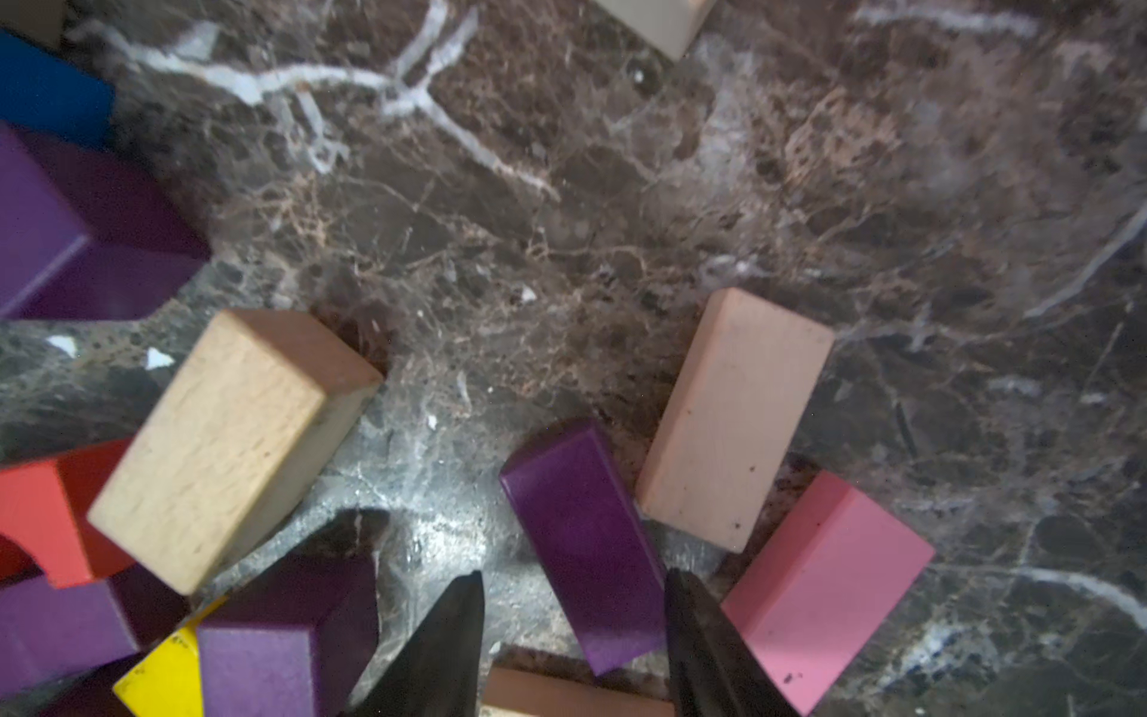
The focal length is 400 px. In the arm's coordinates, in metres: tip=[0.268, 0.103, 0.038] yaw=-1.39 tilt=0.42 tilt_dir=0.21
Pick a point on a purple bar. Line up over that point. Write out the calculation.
Purple bar: pixel (583, 534)
Where the gripper would land: (571, 580)
Offset right in the picture ≈ 0.004 m
Offset up in the picture ≈ 0.011 m
Picture right, in the arm's axes = (cos(yaw), sin(yaw)) = (cos(-1.39), sin(-1.39)) = (0.180, -0.984)
Picture up, in the arm's axes = (-sin(yaw), cos(yaw)) = (0.984, 0.180)
Move = offset right × picture right + offset up × picture up = 0.004 × (0.180, -0.984) + 0.011 × (0.984, 0.180) = (0.012, -0.002) m
Target = tip + move = (0.268, 0.103) + (0.012, -0.002) = (0.280, 0.101) m
Distance to move = √(0.012² + (-0.002)²) = 0.012 m
Lined up before moving (within 0.02 m)? 0.012 < 0.02, so yes
